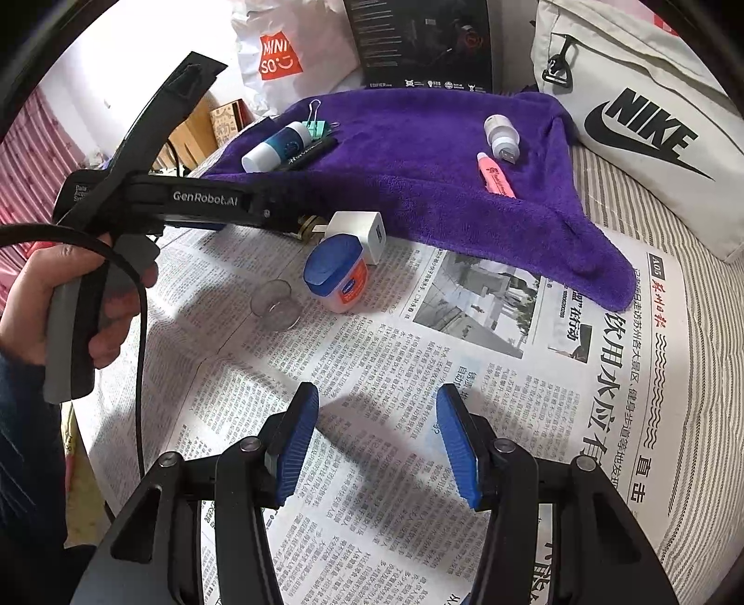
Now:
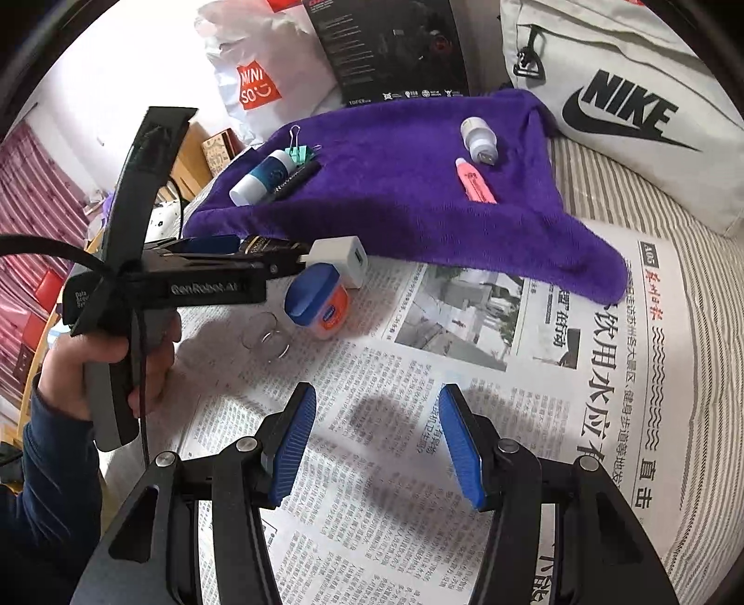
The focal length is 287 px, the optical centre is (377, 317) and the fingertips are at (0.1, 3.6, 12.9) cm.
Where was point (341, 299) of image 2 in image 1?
[360, 273]
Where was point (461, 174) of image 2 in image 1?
[483, 168]
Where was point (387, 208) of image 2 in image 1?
[406, 191]
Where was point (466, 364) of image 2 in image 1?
[484, 349]
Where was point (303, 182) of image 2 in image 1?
[319, 156]
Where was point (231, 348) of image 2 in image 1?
[236, 315]
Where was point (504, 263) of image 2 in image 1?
[520, 259]
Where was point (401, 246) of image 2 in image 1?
[421, 229]
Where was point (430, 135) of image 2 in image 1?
[452, 126]
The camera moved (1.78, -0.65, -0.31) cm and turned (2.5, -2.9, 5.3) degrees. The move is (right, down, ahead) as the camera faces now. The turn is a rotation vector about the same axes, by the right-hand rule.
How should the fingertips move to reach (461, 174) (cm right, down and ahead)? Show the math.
Same point in image 1: (483, 168)
Lens distortion: too large to triangulate
Depth by eye ≈ 19.0 cm
Right of the camera ≈ 6.3 cm
Down from the camera ≈ -10.7 cm
Offset = (right, down, depth) − fingertips = (6.3, -10.7, 19.0) − (0.1, 3.6, 12.9) = (6.2, -14.3, 6.1) cm
Is that point where the fingertips would close? no
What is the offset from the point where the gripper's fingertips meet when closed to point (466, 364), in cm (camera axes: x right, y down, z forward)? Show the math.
Same point in image 1: (484, 349)
Lens distortion: small
With the camera's turn undone = (484, 349) rotated by (-2.5, 2.9, -5.3) degrees = (505, 352)
Shift in x = 505 − 466 = 39 px
Pixels from centre = 505 − 377 = 128 px
Depth = (focal length × move right − pixels from centre × move ahead) / shift = (287 × 1.78 − 128 × (-0.31)) / 39 = (510.86 − (-39.68)) / 39 = 550.54 / 39 = 14.1 cm
Right of the camera ≈ 4.6 cm
Down from the camera ≈ 2.4 cm
Offset = (right, down, depth) − fingertips = (4.6, 2.4, 14.1) − (0.1, 3.6, 12.9) = (4.5, -1.2, 1.2) cm
Is that point where the fingertips would close? maybe
